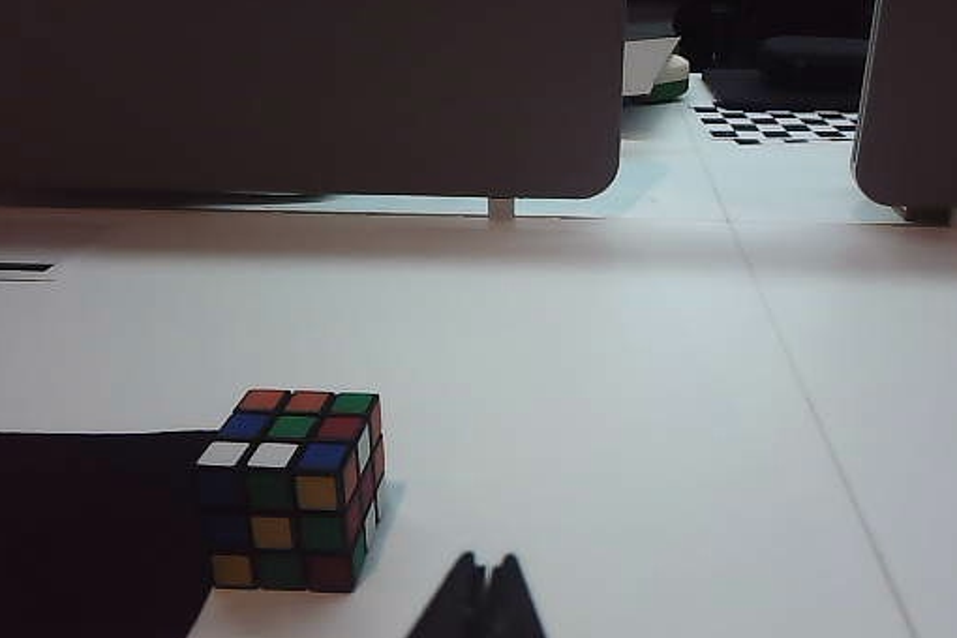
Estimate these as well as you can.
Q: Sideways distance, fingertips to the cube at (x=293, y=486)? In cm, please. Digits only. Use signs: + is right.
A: -9.9
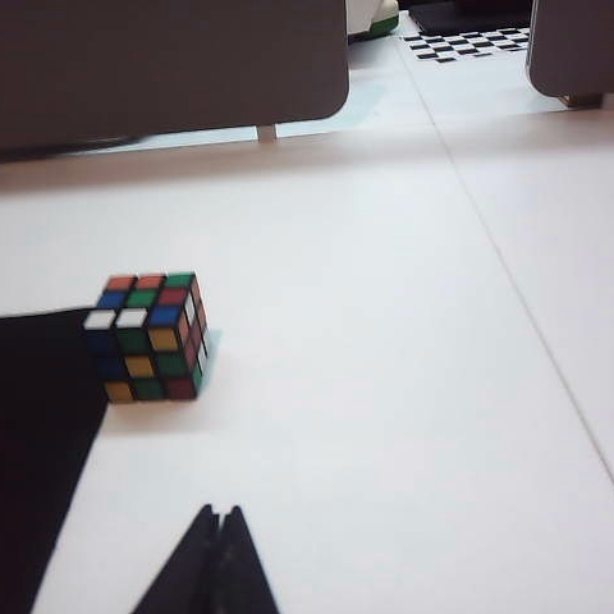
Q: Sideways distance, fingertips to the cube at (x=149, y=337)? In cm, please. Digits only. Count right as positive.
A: -6.9
